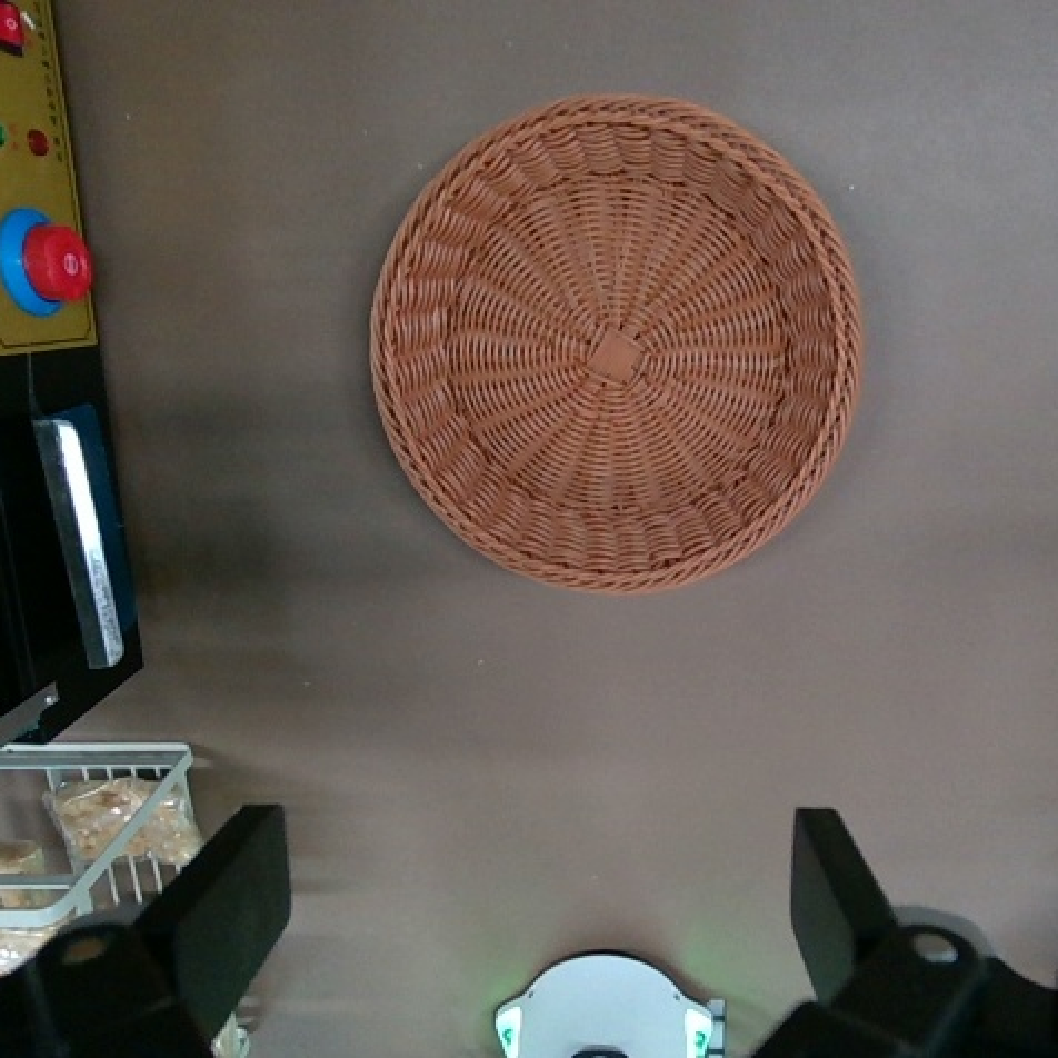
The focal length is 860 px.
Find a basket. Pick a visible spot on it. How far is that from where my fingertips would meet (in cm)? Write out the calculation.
Where the fingertips would meet: pixel (546, 821), depth ≈ 16.3 cm
Basket: pixel (616, 310), depth ≈ 54.1 cm
Ahead = object depth − fingertip depth = 54.1 − 16.3 = 37.8 cm
Right of the fingertips ≈ 1.6 cm
Down from the fingertips ≈ -20.0 cm
Total distance = √(ahead² + right² + down²) = √(37.8² + 1.6² + (-20.0)²) = 42.8 cm
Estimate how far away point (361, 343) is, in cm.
56.6
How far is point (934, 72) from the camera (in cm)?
50.8
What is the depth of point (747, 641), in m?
0.630
